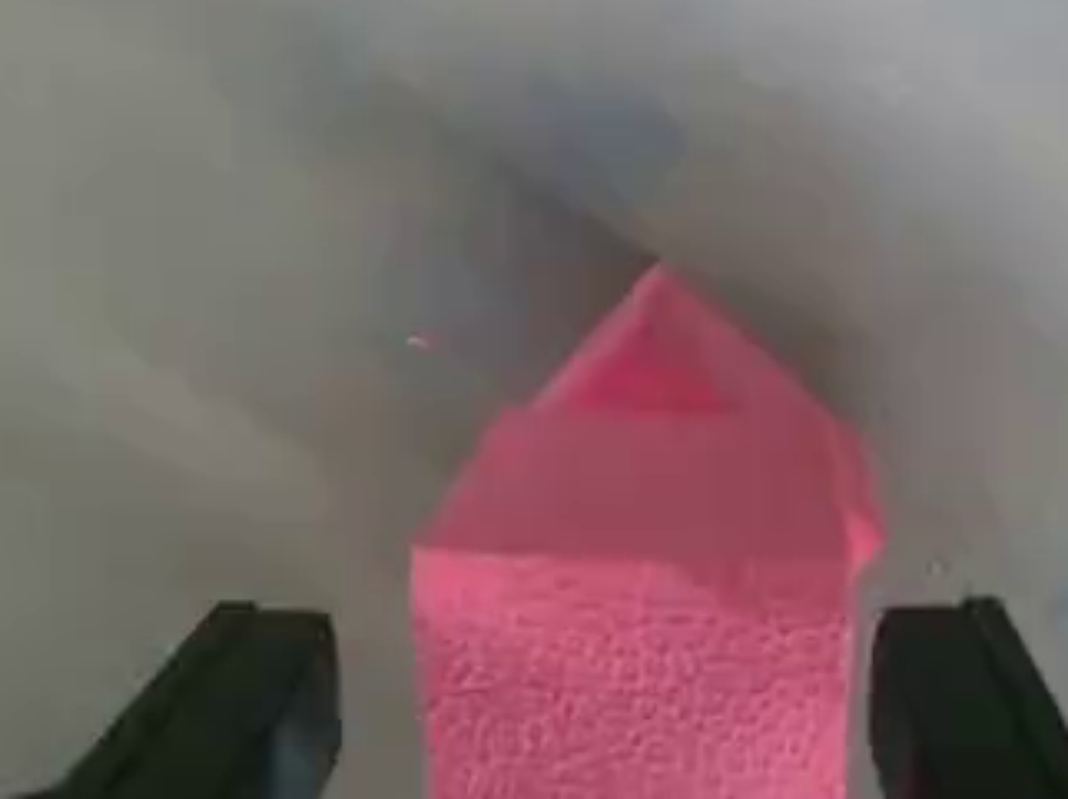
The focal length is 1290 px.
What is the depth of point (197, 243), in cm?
29.2
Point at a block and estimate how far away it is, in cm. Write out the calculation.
Location: (645, 548)
Endpoints: (411, 596), (849, 609)
Apparent size = sqrt((849 - 411)^2 + (609 - 596)^2) = 438 px
Physical size ≈ 5.8 cm
Distance from the camera = focal length * physical size / apparent size = 1290 * 5.8 / 438 = 17.1 cm
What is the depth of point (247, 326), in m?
0.295
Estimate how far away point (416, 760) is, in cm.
31.2
